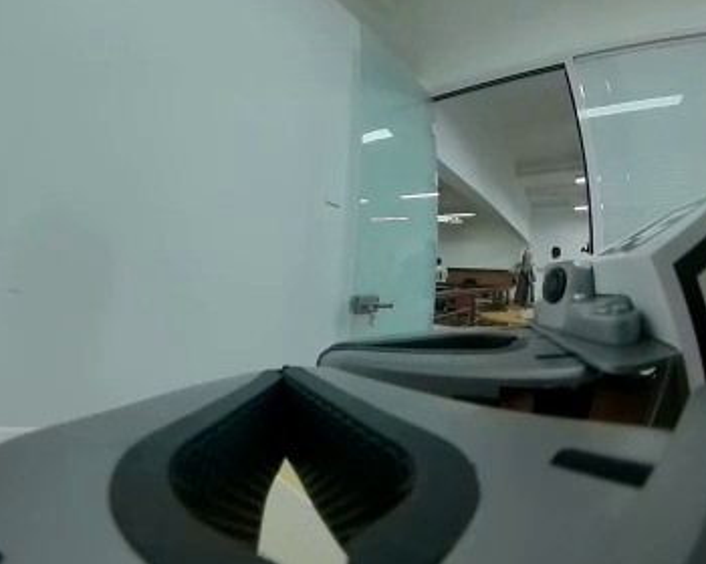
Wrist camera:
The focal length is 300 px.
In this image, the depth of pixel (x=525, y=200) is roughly 19 ft.
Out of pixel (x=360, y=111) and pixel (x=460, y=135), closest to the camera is pixel (x=360, y=111).
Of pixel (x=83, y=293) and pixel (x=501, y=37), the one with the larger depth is pixel (x=501, y=37).
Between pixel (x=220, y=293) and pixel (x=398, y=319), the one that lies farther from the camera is pixel (x=398, y=319).
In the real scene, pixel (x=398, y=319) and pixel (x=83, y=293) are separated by 4 ft, point to point.
